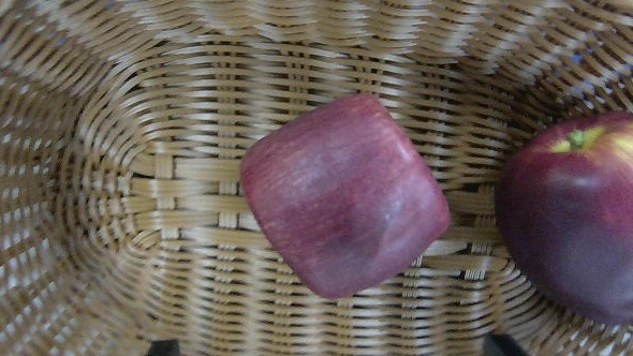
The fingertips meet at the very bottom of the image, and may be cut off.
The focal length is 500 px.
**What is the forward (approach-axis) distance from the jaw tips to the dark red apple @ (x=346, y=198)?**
16 mm

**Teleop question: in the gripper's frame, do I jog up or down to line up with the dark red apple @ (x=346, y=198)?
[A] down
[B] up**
[B]

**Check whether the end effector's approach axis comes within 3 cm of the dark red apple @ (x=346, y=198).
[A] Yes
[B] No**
[B]

